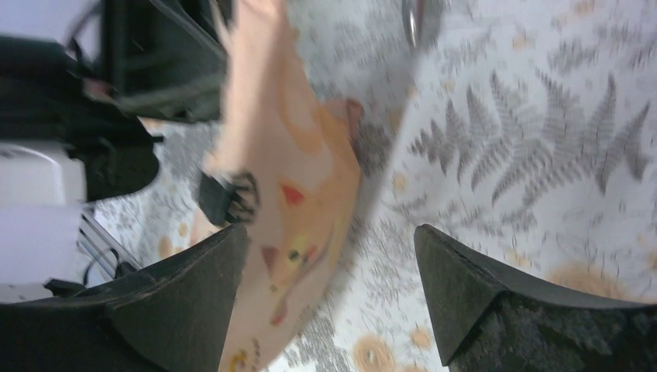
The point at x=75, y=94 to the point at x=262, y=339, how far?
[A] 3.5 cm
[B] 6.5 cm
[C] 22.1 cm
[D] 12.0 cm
C

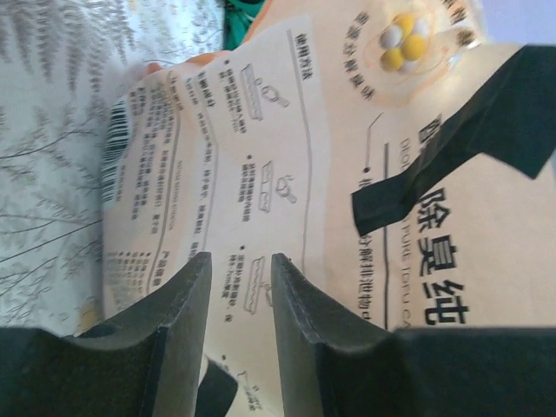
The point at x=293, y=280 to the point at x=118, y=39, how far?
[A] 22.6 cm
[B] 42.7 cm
A

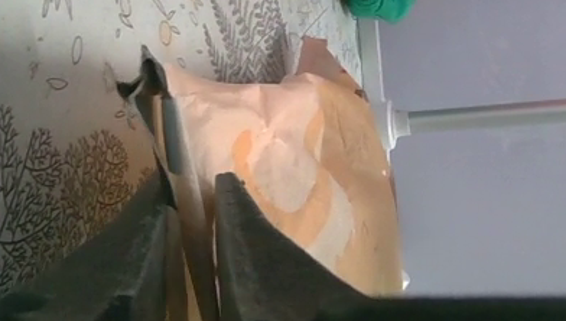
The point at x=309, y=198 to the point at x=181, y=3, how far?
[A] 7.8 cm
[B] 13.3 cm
A

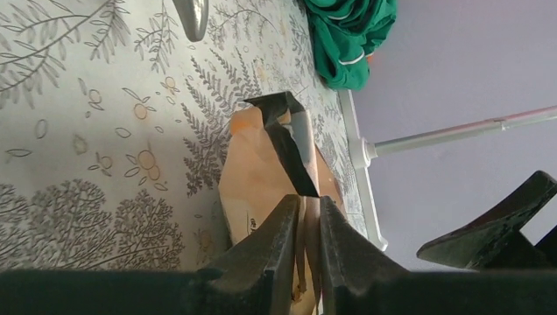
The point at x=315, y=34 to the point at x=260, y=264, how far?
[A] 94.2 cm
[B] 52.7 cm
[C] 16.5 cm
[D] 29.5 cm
B

